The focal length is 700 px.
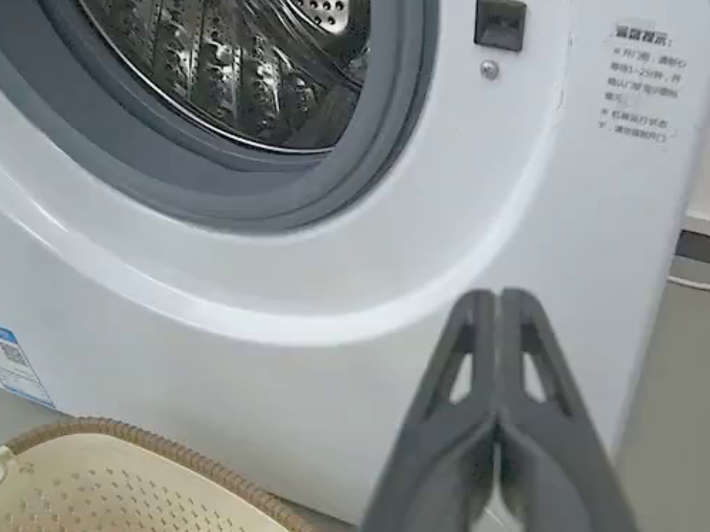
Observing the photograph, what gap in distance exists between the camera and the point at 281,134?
526 millimetres

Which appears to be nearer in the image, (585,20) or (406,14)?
(585,20)

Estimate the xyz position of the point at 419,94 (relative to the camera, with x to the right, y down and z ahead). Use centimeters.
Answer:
(3.2, -8.8, 35.6)

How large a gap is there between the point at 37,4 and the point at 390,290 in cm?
31.9

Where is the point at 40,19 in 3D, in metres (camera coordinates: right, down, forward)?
(-0.213, -0.169, 0.516)

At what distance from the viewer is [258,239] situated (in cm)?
47.7

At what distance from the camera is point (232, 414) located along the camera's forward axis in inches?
23.25

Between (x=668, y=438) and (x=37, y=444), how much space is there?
1.891ft

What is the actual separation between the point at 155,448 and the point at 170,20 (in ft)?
1.038

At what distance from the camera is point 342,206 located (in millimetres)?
426

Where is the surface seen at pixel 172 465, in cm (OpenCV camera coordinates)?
(-13.6, 15.1, 55.7)

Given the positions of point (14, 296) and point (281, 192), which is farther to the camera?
point (14, 296)

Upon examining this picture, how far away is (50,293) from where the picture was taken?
1.987 feet

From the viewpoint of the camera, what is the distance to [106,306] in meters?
0.576

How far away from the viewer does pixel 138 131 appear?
1.753 ft

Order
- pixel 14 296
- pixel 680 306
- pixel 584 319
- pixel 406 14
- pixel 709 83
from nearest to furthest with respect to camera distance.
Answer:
1. pixel 709 83
2. pixel 406 14
3. pixel 584 319
4. pixel 14 296
5. pixel 680 306

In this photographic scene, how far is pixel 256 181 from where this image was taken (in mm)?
480

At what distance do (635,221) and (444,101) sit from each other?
0.363 feet

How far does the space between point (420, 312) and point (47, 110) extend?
288 mm

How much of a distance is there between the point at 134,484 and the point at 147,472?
0.092ft

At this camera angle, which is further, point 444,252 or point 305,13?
point 305,13

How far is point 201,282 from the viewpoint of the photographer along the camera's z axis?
20.88 inches

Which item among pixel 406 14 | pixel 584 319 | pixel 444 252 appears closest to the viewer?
pixel 406 14
